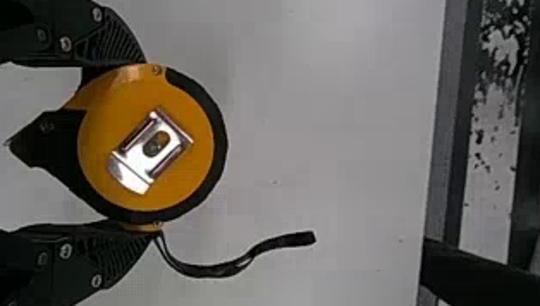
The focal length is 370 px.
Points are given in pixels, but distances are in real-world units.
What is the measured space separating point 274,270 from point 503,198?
1897 mm

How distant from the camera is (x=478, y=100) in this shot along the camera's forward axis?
1695mm

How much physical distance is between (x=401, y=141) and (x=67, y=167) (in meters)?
0.318

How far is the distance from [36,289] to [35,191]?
132mm

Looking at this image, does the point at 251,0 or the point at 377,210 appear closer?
the point at 251,0

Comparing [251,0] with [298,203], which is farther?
[298,203]

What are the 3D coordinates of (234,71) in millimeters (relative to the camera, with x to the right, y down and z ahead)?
(-27, -63, 288)

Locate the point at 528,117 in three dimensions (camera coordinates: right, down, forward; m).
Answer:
(1.334, -0.182, 1.918)

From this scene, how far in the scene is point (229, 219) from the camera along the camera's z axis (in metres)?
0.292

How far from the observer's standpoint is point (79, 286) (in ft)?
0.437

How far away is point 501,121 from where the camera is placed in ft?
5.883

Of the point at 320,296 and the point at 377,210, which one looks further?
the point at 377,210

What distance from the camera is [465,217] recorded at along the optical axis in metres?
1.680

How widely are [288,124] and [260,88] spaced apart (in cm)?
3.9

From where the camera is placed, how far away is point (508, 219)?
1860 mm

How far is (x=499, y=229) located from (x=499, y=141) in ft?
1.409

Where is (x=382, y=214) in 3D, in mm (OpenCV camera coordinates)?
(112, 61, 373)

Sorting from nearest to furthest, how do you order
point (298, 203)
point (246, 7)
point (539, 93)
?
point (246, 7), point (298, 203), point (539, 93)

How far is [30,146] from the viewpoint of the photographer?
142 millimetres

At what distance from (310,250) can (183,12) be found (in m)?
0.221

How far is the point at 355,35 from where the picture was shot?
1.132ft

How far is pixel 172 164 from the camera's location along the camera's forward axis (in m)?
0.162

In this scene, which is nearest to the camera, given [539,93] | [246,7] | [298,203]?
[246,7]
